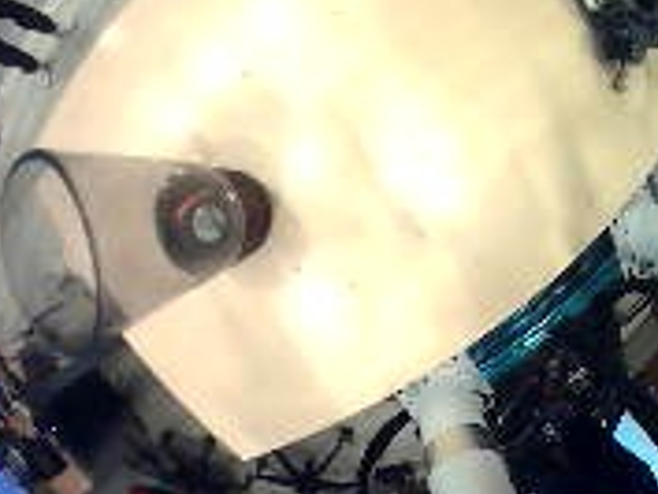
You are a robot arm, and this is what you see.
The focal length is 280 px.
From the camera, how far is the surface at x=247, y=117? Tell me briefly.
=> Roughly 12.7 inches.
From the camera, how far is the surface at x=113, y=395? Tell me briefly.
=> Roughly 54.1 inches.
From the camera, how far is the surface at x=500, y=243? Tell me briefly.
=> Roughly 12.7 inches.
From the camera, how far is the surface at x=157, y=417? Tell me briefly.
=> Roughly 53.9 inches.
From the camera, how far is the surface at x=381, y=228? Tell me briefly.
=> Roughly 13.2 inches.
